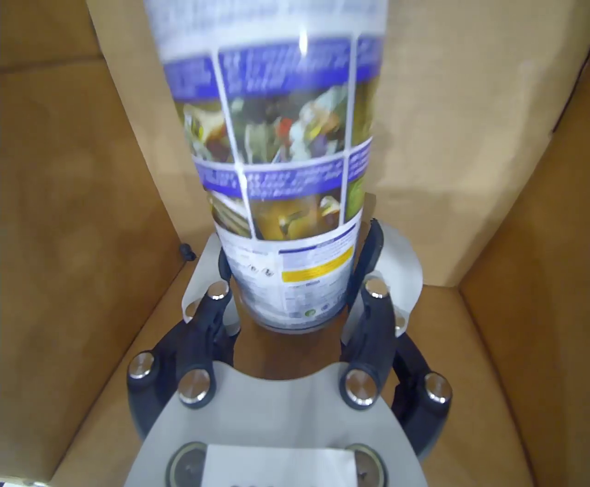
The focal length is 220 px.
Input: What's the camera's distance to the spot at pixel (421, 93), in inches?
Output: 3.5 in or so.
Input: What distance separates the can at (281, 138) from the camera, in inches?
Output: 2.1 in from the camera.
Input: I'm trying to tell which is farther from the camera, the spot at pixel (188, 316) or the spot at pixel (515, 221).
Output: I think the spot at pixel (515, 221).
